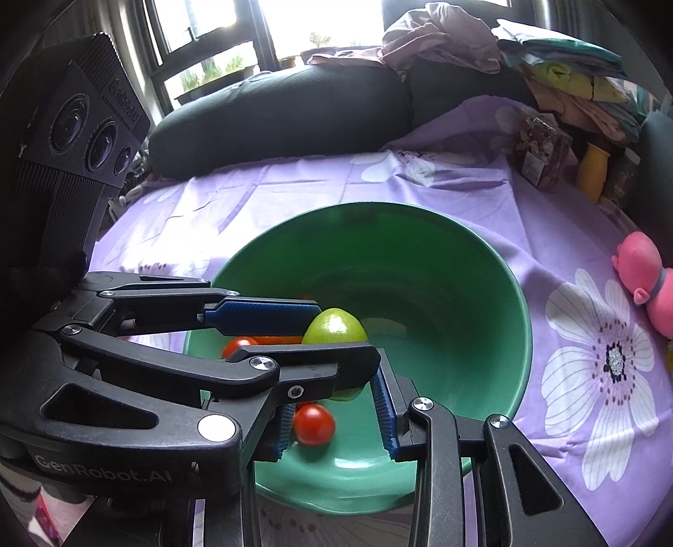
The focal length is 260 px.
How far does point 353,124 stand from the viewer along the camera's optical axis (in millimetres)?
451

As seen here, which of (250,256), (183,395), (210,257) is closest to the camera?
(183,395)

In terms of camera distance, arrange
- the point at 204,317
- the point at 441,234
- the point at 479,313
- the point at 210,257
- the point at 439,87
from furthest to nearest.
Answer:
the point at 439,87 → the point at 210,257 → the point at 441,234 → the point at 479,313 → the point at 204,317

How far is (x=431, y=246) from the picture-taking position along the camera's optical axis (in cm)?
18.3

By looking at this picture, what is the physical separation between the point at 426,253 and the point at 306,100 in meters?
0.464

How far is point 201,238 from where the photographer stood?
318mm

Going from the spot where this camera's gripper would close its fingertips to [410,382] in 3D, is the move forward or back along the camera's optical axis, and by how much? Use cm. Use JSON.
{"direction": "back", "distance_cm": 3.7}

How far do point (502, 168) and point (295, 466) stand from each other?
0.458 metres

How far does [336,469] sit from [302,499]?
71 mm

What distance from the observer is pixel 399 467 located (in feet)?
0.400

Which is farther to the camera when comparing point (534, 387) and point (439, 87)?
point (439, 87)

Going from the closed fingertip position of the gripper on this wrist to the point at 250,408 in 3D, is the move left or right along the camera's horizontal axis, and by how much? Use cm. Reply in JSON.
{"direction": "left", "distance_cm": 2.1}

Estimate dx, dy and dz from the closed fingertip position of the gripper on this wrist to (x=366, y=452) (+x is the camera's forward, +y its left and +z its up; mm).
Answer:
(19, -19, -73)

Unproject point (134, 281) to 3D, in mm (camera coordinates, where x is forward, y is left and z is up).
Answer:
(99, 99, 4)

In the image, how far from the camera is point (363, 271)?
228 millimetres

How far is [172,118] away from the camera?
0.527 meters

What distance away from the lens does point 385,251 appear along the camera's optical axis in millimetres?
212

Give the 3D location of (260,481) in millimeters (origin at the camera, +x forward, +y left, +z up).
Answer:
(87, 33, -85)

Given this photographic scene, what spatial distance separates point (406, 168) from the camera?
1.176 ft

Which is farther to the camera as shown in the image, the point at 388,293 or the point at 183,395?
the point at 388,293

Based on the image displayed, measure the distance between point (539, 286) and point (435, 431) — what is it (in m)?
0.214

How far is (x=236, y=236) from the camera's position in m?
0.320

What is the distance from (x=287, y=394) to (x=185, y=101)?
1635mm

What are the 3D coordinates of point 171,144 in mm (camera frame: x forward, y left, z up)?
(543, 466, 409)

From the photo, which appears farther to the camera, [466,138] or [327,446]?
[466,138]

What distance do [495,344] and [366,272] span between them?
0.127 m

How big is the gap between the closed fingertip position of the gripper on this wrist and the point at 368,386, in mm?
65
